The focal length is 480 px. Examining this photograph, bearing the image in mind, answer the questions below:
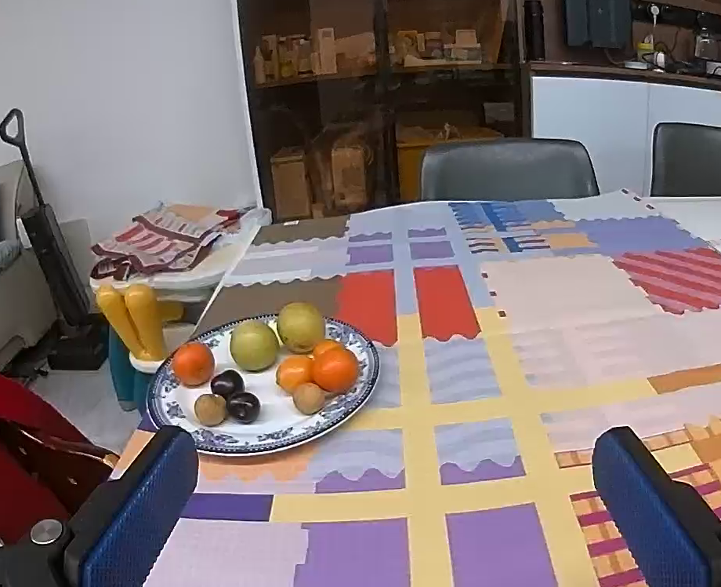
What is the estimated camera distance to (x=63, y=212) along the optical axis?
5.943 ft

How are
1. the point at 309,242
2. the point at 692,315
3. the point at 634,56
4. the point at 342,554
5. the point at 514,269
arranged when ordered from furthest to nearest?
the point at 634,56
the point at 309,242
the point at 514,269
the point at 692,315
the point at 342,554

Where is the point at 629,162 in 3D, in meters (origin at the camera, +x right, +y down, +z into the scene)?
(0.815, -0.404, 1.268)

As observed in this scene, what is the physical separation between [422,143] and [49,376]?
180.2 centimetres

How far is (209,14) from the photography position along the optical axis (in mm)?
1484

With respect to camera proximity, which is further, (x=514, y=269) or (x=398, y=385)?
(x=514, y=269)

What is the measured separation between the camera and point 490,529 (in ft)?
0.892

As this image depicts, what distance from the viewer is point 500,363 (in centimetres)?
42.6

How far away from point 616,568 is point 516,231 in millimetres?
568

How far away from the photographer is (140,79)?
1581 mm

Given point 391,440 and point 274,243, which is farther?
point 274,243

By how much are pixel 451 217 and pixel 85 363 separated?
67.67 inches

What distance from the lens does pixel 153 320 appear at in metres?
1.317

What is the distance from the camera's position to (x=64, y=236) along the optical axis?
6.082 feet

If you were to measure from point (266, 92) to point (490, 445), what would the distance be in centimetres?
133.0

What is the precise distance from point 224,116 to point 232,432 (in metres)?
1.549

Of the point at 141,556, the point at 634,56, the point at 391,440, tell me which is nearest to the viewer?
the point at 141,556

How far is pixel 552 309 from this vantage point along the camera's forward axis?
19.70 inches

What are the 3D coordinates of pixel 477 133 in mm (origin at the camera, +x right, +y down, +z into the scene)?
(369, -511, 1451)

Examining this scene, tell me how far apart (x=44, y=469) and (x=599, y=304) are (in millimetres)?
671

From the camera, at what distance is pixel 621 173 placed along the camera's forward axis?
1287 mm

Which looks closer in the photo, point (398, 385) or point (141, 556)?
point (141, 556)

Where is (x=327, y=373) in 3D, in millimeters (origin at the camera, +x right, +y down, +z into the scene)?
(-28, 66, 393)
